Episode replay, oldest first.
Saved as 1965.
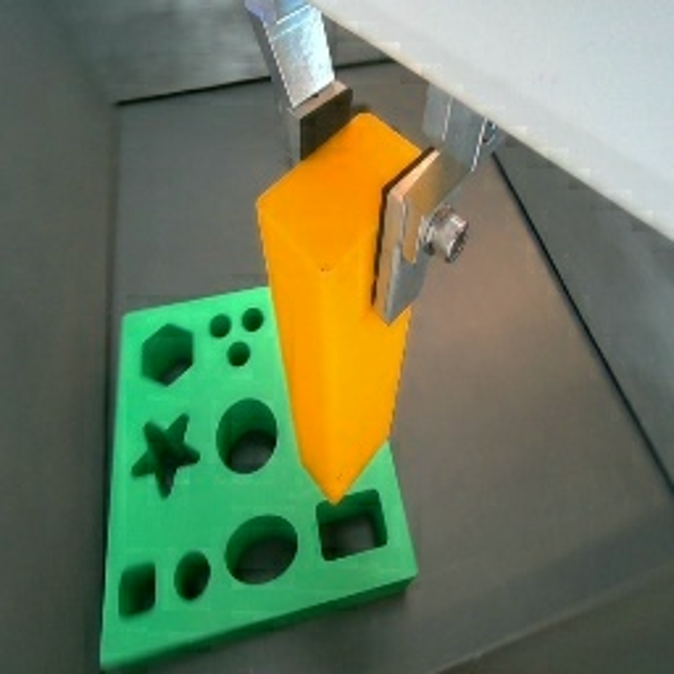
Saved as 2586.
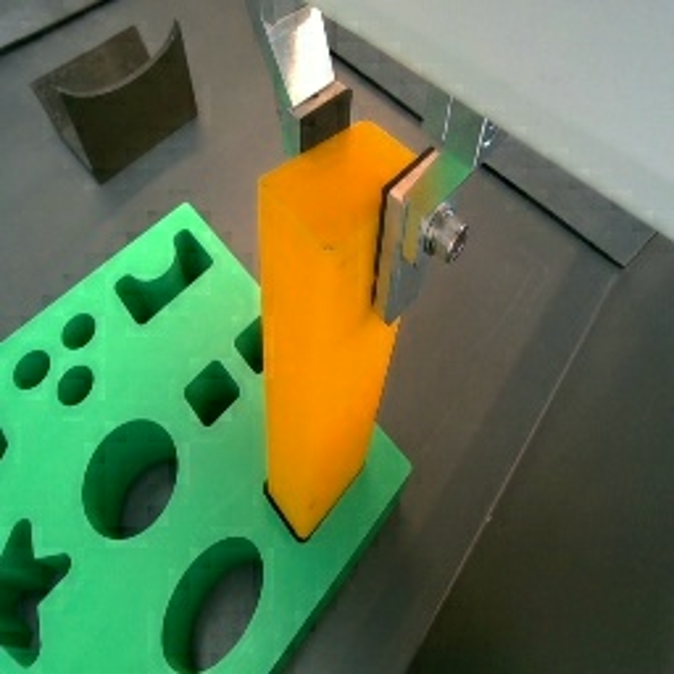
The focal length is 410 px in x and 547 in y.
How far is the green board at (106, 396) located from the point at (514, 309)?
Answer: 31.6 centimetres.
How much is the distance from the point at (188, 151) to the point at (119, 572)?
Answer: 32.0 centimetres.
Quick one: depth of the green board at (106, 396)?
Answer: 25.5 centimetres.
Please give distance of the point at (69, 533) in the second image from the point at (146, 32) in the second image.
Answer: 47.9 centimetres.
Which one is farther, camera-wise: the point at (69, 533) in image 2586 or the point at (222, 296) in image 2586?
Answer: The point at (222, 296) in image 2586.
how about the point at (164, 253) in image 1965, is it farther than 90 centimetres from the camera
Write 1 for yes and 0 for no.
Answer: 0
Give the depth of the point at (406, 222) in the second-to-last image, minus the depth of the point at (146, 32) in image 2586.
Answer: -40.3 centimetres.
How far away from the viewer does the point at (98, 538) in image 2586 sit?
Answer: 22.1 centimetres.
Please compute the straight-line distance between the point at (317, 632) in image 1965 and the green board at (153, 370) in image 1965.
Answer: 24.0 centimetres.
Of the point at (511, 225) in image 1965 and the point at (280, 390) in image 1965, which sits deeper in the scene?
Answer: The point at (511, 225) in image 1965.
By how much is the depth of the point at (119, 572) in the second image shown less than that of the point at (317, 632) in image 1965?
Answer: 12.1 centimetres.
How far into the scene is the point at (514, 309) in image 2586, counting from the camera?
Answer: 35.2 centimetres.
